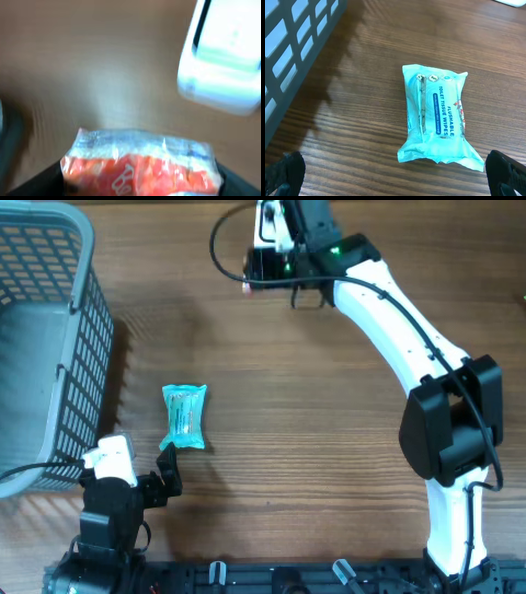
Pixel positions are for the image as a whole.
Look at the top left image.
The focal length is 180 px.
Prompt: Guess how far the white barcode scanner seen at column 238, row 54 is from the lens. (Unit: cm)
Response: 16.3 centimetres.

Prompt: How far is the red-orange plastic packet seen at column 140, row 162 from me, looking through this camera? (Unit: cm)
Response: 6.6 centimetres.

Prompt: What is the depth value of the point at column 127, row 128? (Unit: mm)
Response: 262 millimetres.

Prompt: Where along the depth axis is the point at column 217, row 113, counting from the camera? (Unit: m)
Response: 0.219 metres.

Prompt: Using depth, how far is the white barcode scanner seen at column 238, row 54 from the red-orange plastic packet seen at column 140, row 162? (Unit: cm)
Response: 15.4 centimetres.

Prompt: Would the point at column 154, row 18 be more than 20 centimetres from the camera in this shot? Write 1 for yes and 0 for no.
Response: 1

